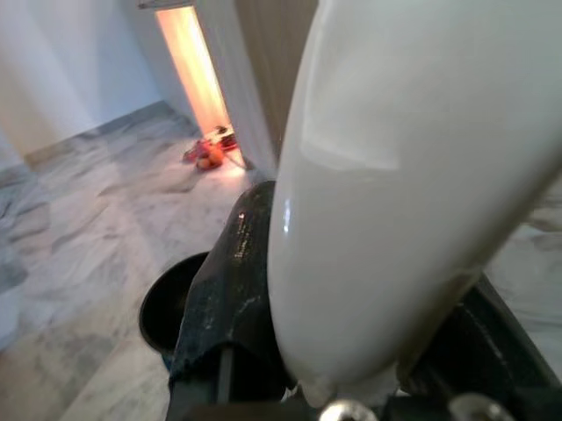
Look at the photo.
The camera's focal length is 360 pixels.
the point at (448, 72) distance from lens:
2 inches
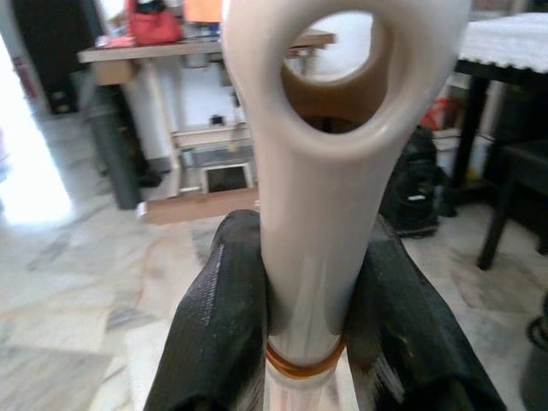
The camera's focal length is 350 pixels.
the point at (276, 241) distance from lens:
3 inches
